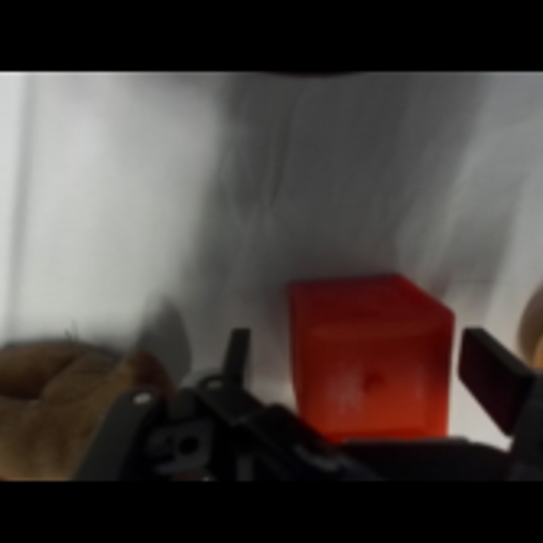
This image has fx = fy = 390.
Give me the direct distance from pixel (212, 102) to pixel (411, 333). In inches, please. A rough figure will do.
5
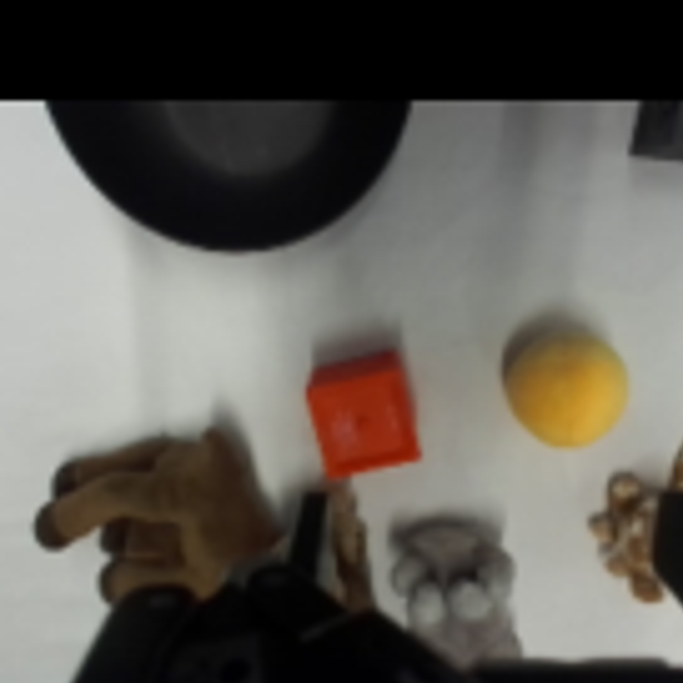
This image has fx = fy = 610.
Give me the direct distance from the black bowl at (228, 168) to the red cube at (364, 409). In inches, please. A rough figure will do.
6
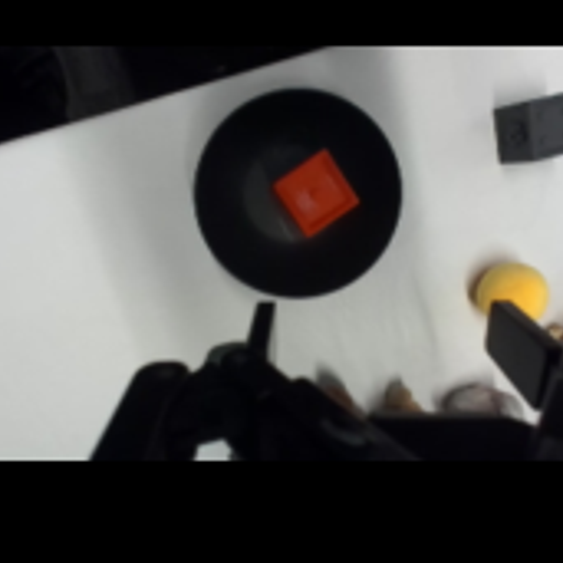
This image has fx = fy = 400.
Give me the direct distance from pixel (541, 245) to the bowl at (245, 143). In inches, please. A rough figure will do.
13
